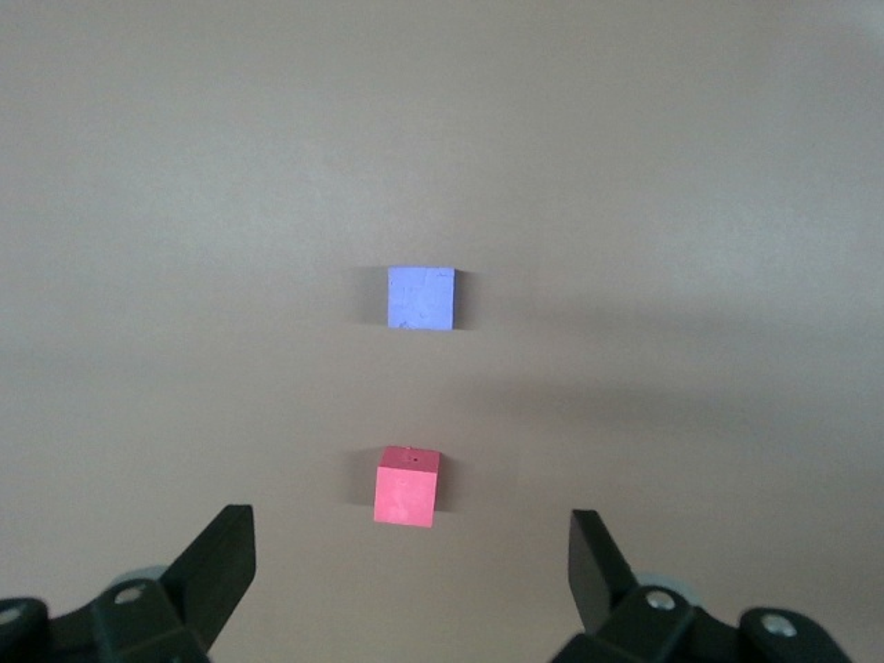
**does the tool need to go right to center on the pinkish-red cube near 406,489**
Nope.

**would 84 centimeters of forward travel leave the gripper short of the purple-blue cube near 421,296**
Nope.

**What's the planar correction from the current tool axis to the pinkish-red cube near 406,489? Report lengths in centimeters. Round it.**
3 centimeters to the left and 12 centimeters down.

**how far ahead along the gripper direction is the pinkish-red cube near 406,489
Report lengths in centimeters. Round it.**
36 centimeters.

